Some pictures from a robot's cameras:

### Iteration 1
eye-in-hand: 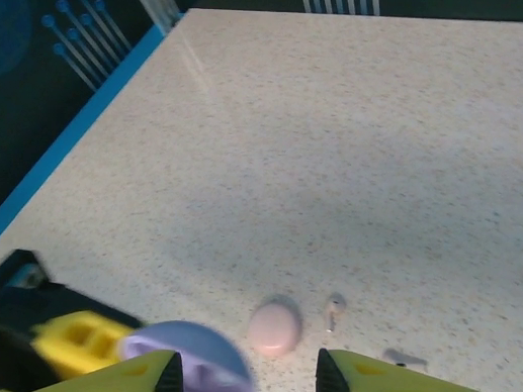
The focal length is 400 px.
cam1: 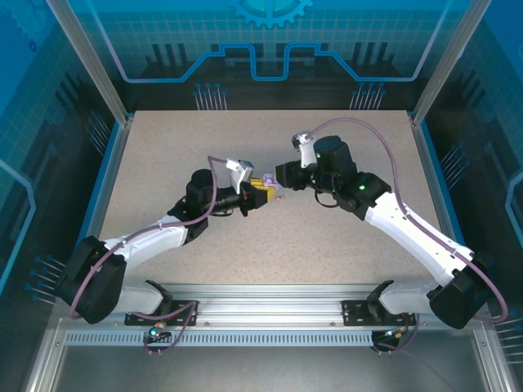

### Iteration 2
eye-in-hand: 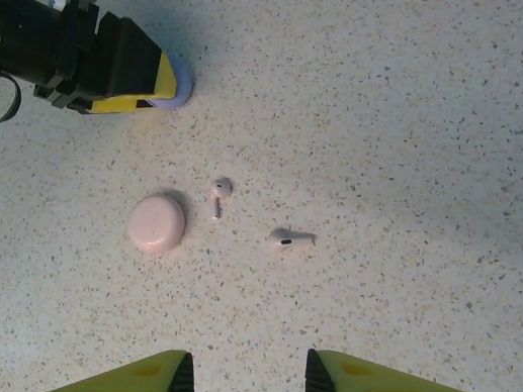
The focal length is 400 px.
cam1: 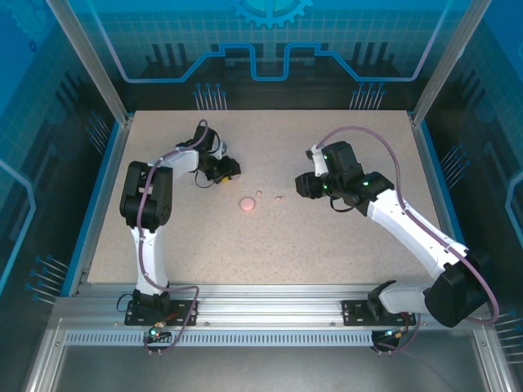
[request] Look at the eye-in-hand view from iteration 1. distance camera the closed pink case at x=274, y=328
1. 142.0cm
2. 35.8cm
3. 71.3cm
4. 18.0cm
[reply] 2
